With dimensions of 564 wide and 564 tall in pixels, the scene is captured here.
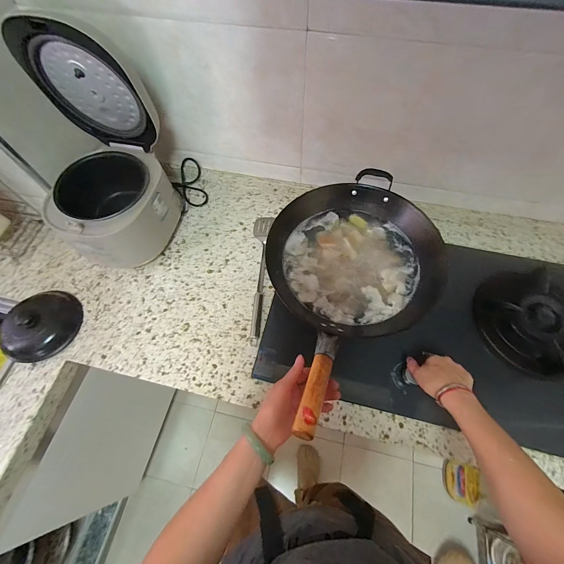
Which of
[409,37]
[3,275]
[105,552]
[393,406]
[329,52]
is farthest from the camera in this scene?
[105,552]

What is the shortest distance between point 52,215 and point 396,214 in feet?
2.508

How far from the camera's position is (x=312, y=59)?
1.719 ft

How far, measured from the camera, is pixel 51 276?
728 mm

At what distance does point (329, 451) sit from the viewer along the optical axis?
1210 mm

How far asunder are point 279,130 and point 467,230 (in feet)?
1.855

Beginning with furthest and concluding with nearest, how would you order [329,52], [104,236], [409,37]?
1. [104,236]
2. [329,52]
3. [409,37]

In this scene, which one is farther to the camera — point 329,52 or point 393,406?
point 393,406

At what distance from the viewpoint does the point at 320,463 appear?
1.196m

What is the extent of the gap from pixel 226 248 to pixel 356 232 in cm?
34.2

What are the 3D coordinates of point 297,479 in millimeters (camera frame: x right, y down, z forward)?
(65, 829, 1173)

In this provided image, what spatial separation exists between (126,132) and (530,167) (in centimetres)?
93.7

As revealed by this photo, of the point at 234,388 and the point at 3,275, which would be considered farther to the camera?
the point at 3,275

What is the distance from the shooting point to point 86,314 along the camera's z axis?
0.679m

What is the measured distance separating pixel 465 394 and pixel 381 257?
289mm

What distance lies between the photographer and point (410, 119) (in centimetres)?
57.4

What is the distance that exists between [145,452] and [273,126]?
1.207 meters

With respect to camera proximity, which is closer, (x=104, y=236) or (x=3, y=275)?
(x=104, y=236)

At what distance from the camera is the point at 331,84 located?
0.560 m

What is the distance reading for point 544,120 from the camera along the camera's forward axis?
0.551 m

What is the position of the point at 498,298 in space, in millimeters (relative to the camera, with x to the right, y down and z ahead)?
(495, 37, 631)

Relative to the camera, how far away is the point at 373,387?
26.86 inches

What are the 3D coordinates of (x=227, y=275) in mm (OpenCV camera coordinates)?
(-140, -18, 722)
